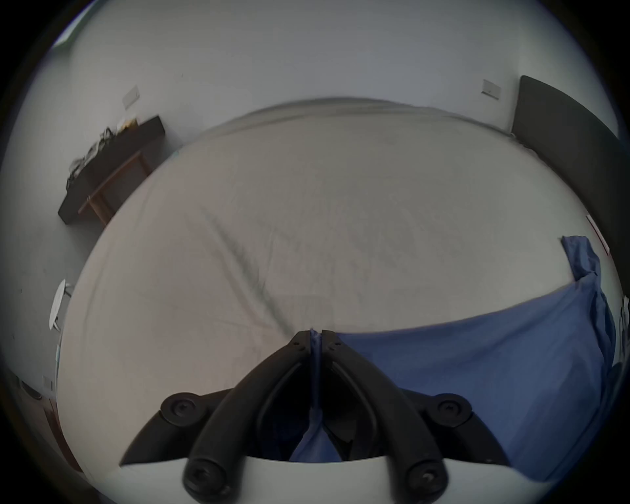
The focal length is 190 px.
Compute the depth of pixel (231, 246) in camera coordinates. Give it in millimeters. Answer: ~193 millimeters
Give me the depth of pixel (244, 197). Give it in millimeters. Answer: ~247 millimeters
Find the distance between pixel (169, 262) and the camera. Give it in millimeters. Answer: ~195 millimeters
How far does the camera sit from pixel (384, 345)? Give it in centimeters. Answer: ~11.5 centimeters
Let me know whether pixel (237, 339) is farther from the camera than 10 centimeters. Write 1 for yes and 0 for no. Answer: 1
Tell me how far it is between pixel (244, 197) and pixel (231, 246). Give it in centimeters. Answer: ~9.1 centimeters
